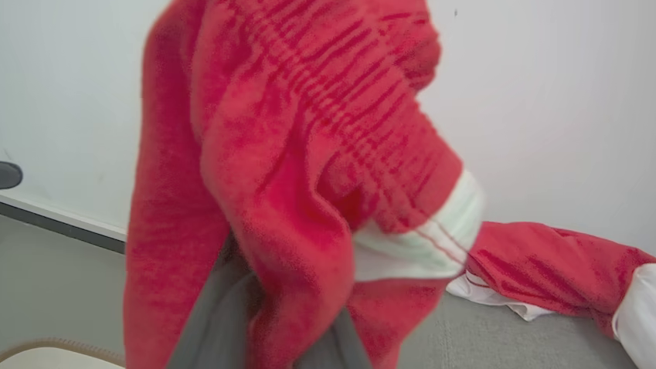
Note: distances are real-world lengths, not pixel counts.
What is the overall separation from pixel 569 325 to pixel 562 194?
28.9 centimetres

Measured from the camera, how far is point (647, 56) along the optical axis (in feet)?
1.655

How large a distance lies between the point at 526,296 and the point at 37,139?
93.4 centimetres

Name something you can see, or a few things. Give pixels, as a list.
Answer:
- cloth (287, 131)

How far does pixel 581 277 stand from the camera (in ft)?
1.163

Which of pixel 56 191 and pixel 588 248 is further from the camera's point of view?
pixel 56 191

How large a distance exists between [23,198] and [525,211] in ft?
3.545

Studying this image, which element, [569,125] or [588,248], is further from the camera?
[569,125]

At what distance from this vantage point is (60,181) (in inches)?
30.97

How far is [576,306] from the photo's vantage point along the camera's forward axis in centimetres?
37.1

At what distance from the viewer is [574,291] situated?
1.195ft

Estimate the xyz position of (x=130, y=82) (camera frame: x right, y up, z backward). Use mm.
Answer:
(-363, 188, -648)

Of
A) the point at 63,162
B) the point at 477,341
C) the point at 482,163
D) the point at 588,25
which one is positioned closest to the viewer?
the point at 477,341

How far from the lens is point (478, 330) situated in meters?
0.367

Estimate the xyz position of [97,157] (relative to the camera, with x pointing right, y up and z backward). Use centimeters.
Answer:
(-48.9, 5.9, -73.8)

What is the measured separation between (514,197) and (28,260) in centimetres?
98.1

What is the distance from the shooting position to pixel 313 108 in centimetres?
7.5

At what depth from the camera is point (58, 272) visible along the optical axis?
0.745 metres
